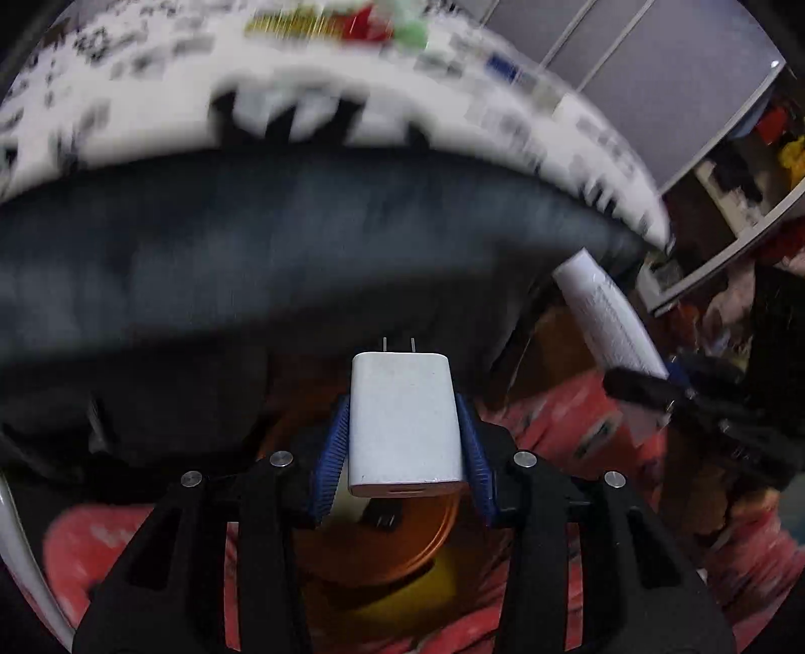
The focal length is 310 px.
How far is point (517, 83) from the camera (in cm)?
24.3
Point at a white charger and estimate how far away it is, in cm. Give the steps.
Location: (403, 418)
Edge pixels: (349, 424), (458, 424)
Size in pixels = 458 − 349 = 109 px
Real size ≈ 3.7 cm
Depth = focal length × real size / size in pixels = 310 × 3.7 / 109 = 10.5 cm
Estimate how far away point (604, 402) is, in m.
0.28
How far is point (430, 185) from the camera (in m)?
0.14
